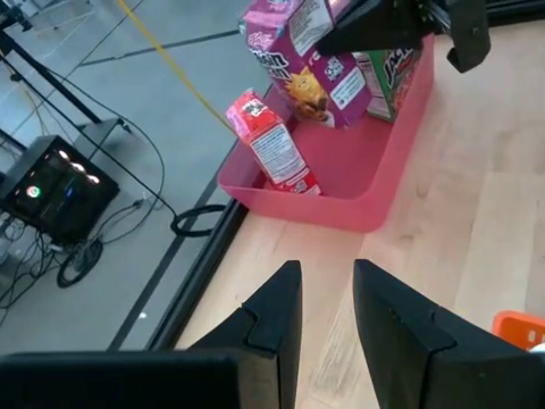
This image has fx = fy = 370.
What's the camera's distance to pixel (479, 132)?
[A] 185 mm [B] 1441 mm [C] 367 mm [D] 727 mm

C

Work out how far pixel (49, 200) is from pixel (98, 97).
[A] 6731 mm [B] 3565 mm [C] 1889 mm [D] 1000 mm

C

What depth would a depth sensor at the camera report for pixel (492, 24)?
[A] 1448 mm [B] 979 mm [C] 447 mm [D] 661 mm

C

How distant is pixel (409, 65) from pixel (492, 24)?
[A] 223 mm [B] 156 mm

B

Find the depth of pixel (106, 300).
[A] 1825 mm [B] 3241 mm

A

